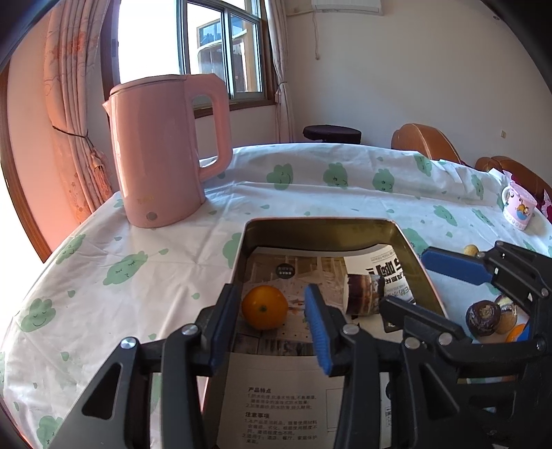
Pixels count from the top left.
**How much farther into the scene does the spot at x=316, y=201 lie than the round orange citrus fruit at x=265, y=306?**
16.3 cm.

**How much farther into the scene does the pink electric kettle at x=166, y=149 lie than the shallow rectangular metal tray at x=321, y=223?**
4.3 cm.

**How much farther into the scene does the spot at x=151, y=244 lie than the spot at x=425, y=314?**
16.9 cm.

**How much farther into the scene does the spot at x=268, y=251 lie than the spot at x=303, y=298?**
4.0 cm.

